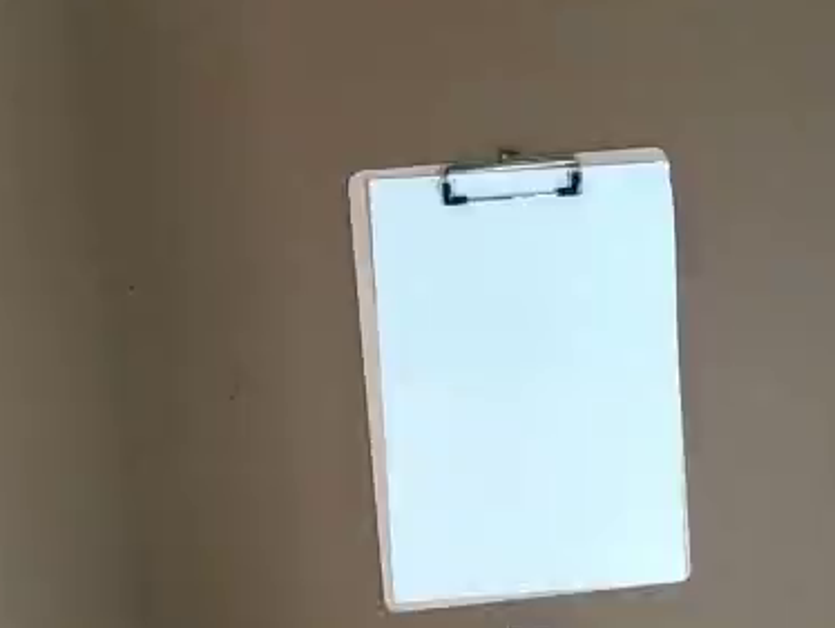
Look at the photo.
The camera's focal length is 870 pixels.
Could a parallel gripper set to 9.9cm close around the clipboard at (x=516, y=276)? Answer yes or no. No
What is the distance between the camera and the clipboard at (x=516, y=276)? It's roughly 59.7cm from the lens.
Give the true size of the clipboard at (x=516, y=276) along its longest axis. I'd say 31.2cm.
